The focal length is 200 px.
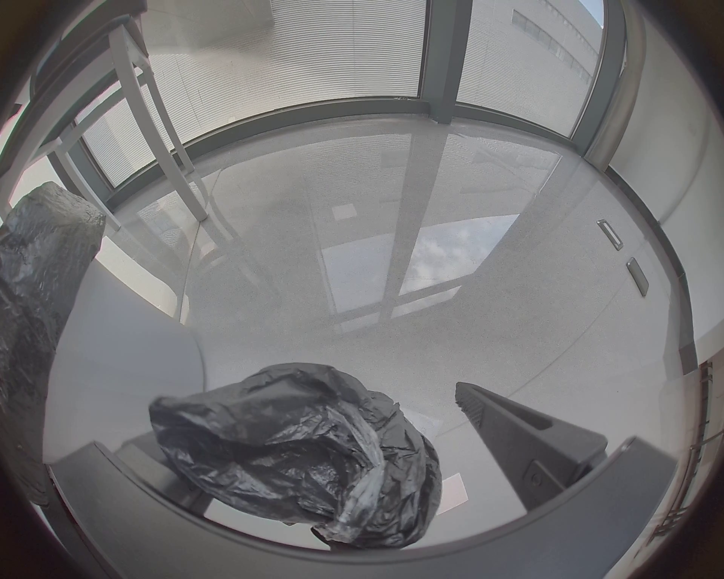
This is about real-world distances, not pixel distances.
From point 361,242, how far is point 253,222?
19.6cm

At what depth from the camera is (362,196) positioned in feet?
1.066

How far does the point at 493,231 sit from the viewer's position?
0.927 feet

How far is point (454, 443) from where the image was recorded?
153mm

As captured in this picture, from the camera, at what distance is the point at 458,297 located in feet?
0.747

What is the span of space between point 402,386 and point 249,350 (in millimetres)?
176

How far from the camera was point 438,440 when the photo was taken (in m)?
0.157

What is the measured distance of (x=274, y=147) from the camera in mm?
465

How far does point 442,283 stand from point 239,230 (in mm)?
334

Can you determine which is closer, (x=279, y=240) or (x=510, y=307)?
(x=510, y=307)

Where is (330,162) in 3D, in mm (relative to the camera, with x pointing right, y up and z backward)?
(-71, 293, -394)

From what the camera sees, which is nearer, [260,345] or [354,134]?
[260,345]

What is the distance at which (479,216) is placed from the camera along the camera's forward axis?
0.300 metres

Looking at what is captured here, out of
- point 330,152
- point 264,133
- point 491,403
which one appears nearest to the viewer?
point 491,403

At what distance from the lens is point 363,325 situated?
0.706 ft

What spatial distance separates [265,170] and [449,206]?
0.420 meters

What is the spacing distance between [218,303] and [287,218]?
172mm

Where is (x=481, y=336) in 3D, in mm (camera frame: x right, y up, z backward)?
(141, -53, -203)

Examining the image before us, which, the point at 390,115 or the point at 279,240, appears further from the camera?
the point at 390,115

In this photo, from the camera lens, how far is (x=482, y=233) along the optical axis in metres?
0.280

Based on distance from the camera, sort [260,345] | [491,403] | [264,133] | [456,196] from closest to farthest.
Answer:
[491,403], [260,345], [456,196], [264,133]

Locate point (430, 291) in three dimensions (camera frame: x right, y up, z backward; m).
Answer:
(0.085, -0.002, -0.233)

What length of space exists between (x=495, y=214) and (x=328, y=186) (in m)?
0.321
